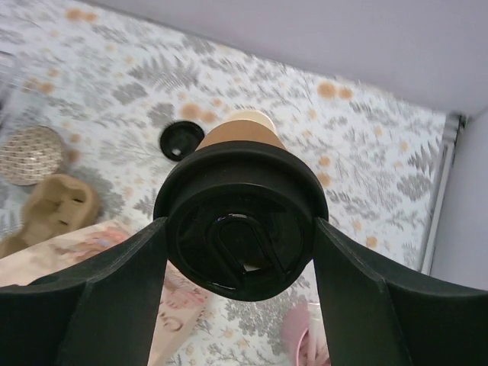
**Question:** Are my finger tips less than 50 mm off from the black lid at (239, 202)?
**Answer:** yes

